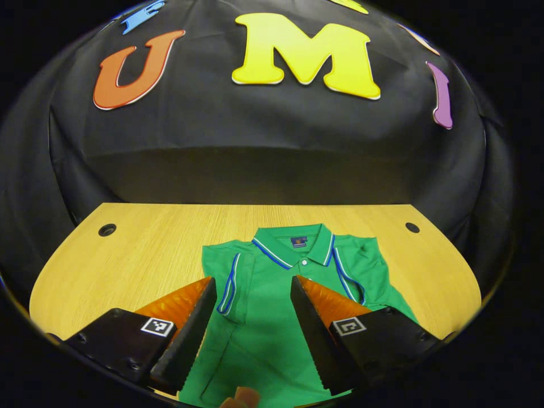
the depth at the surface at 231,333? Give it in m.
0.17 meters or so.

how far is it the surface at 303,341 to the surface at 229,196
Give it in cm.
The distance is about 38 centimeters.

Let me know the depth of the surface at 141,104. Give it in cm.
Around 28 centimeters.

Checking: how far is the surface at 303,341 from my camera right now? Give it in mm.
It's roughly 160 millimeters from the lens.

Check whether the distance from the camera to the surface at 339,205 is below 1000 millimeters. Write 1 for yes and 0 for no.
1

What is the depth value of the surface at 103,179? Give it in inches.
Its depth is about 14 inches.

